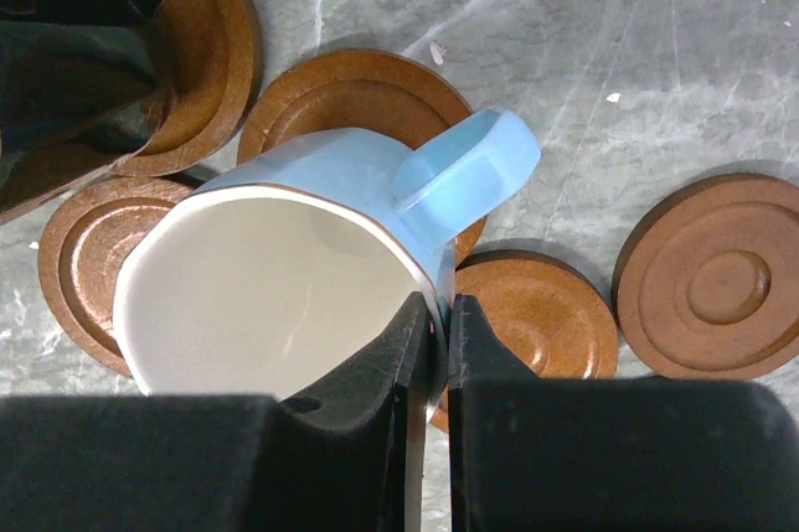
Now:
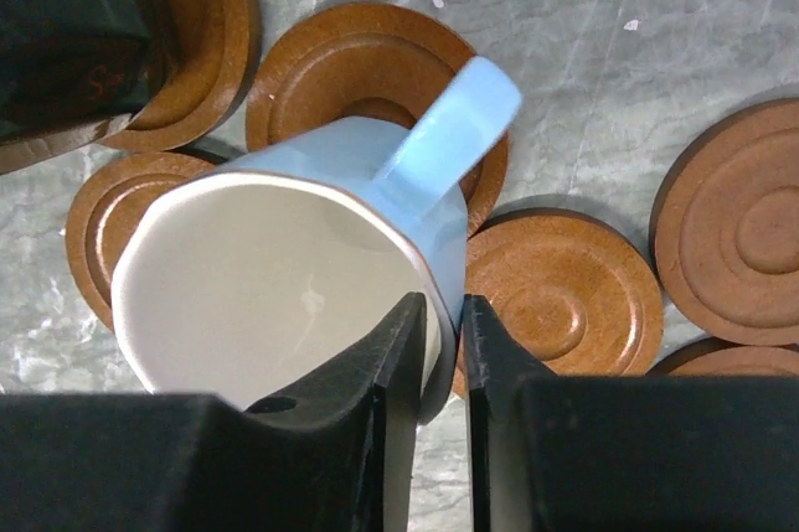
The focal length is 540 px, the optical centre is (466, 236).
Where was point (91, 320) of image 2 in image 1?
[55, 333]
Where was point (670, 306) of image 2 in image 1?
[625, 347]
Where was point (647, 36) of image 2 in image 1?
[626, 108]
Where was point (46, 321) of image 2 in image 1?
[5, 332]
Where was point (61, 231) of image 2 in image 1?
[32, 244]
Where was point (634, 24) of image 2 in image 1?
[616, 96]
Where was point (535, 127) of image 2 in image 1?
hidden
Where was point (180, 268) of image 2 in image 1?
[197, 324]
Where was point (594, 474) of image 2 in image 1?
on the gripper
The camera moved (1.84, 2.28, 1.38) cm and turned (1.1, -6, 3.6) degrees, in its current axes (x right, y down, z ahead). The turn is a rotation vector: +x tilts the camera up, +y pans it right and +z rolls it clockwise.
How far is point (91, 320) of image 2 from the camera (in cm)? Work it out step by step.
Match in image 1: (55, 333)
Lens distortion: small
With the camera's turn undone = (55, 333) rotated by (-1.1, 6, -3.6) degrees = (143, 359)
Shift in x = 143 − 91 = 52 px
Pixels from centre = 143 − 466 = -323 px
Depth = (focal length × move right − pixels from centre × move ahead) ÷ shift = (540 × 1.84 − (-323) × 1.38) ÷ 52 = (993.6 − (-445.74)) ÷ 52 = 1439.34 ÷ 52 = 27.7 cm
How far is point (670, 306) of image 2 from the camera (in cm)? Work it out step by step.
Match in image 1: (625, 347)
Lens distortion: small
With the camera's turn undone = (625, 347) rotated by (-1.1, 6, -3.6) degrees = (697, 350)
Shift in y = 350 − 306 = 44 px
Pixels from centre = 350 − 236 = 114 px
Depth = (focal length × move down − pixels from centre × move ahead) ÷ shift = (540 × 2.28 − 114 × 1.38) ÷ 44 = (1231.2 − 157.32) ÷ 44 = 1073.88 ÷ 44 = 24.4 cm
